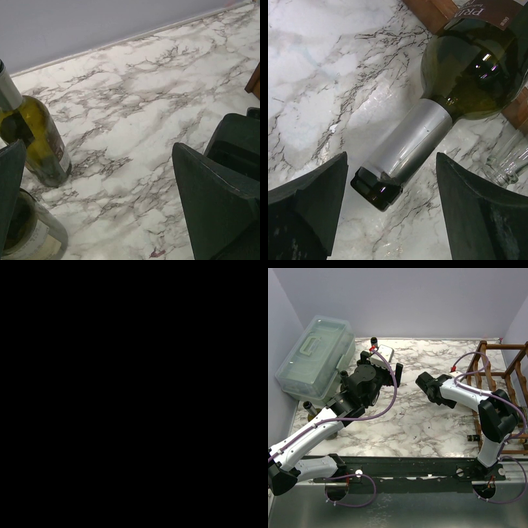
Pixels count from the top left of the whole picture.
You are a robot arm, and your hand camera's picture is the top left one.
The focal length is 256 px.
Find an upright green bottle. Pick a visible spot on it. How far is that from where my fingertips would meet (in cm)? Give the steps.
Where the fingertips would meet: at (98, 148), depth ≈ 14.9 cm
Upright green bottle: at (27, 126), depth ≈ 33.3 cm
Forward = object depth − fingertip depth = 33.3 − 14.9 = 18.4 cm
Right of the fingertips ≈ -10.1 cm
Down from the fingertips ≈ -0.6 cm
Distance = √(forward² + right² + down²) = √(18.4² + (-10.1)² + (-0.6)²) = 21.0 cm
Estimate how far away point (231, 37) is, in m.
0.69
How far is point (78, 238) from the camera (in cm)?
43.0
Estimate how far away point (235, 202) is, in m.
0.08
